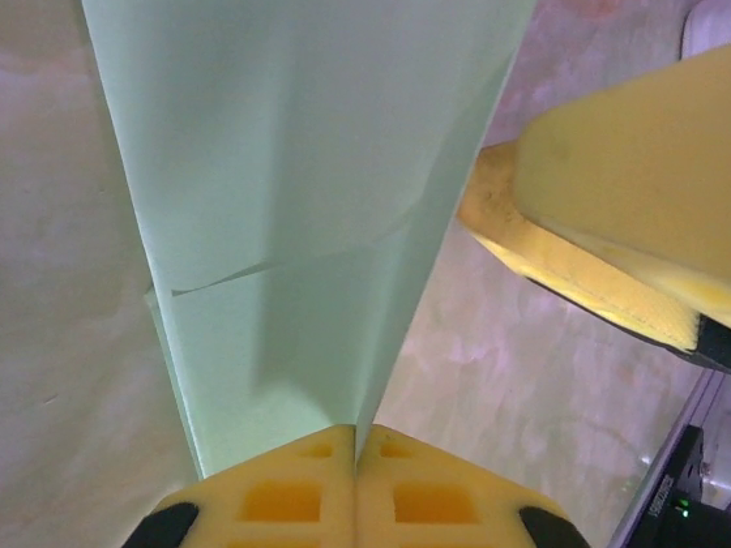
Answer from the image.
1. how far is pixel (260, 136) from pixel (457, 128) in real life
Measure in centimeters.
7.1 cm
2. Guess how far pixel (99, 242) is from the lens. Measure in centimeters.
8.1 cm
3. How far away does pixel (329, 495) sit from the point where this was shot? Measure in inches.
2.7 in
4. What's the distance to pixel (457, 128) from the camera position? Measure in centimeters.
15.1 cm
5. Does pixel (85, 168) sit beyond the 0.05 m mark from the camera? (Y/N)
Y
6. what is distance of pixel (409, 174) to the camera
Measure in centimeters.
13.7 cm
